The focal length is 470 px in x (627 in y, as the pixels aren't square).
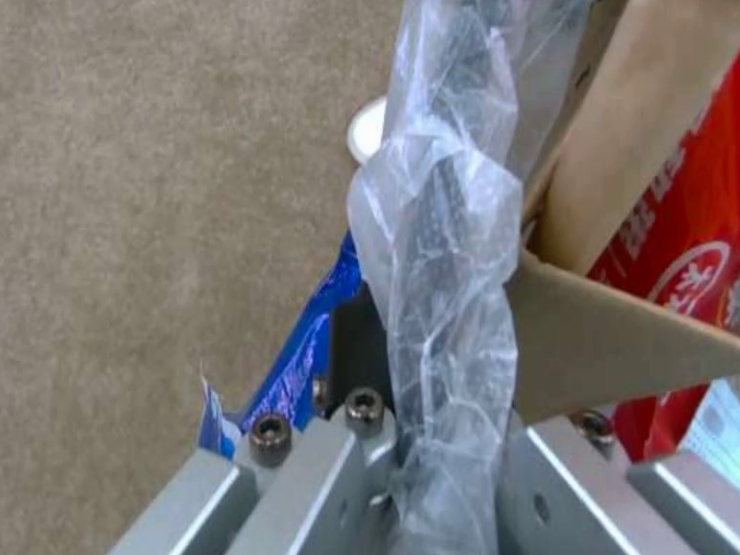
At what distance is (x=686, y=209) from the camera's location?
135 millimetres

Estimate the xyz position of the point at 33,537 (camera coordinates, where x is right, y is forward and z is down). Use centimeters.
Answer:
(-25.8, 34.2, 14.9)

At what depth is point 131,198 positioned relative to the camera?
450 millimetres

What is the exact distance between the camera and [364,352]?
114 millimetres

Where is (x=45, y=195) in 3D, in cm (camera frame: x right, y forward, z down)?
(-31.1, 43.6, -5.9)

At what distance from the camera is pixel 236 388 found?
406 millimetres

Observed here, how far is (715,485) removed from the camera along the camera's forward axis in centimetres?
7.8

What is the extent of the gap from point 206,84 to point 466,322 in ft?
1.602

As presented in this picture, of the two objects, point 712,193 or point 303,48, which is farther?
point 303,48

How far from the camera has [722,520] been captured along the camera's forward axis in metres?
0.071

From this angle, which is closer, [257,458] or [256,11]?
[257,458]

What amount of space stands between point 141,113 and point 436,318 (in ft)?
1.579

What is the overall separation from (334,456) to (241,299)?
36.9 centimetres

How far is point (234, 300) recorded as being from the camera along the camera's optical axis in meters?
0.433

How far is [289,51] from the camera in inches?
21.47

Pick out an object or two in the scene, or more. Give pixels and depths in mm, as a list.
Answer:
- red wrapper [718,214]: 126 mm

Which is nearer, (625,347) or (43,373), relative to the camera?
(625,347)

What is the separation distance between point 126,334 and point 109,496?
104 mm
